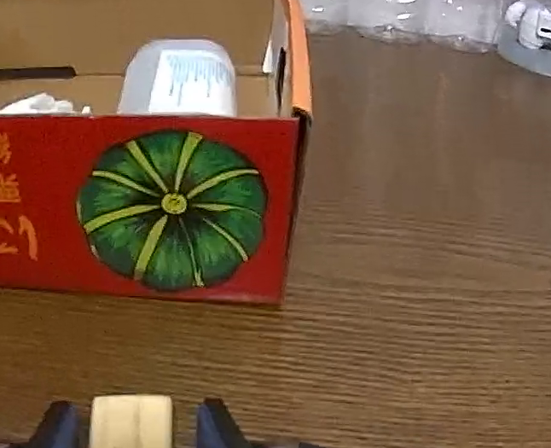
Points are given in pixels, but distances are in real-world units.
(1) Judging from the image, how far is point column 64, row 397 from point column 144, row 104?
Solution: 9.4 cm.
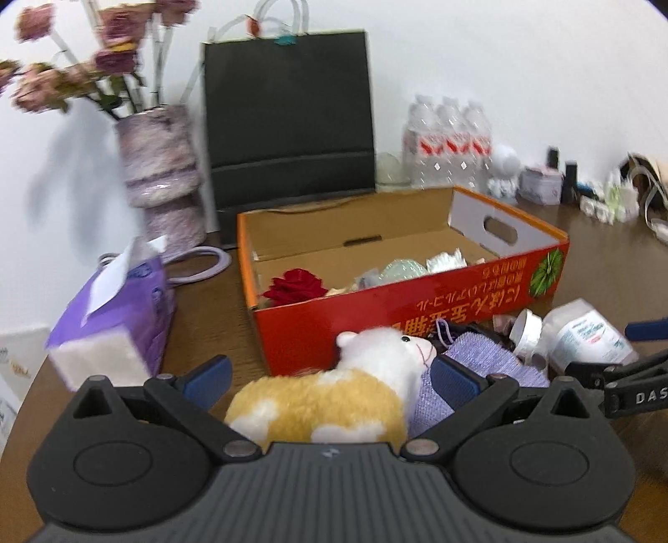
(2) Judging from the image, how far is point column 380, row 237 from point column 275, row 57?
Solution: 31.6 cm.
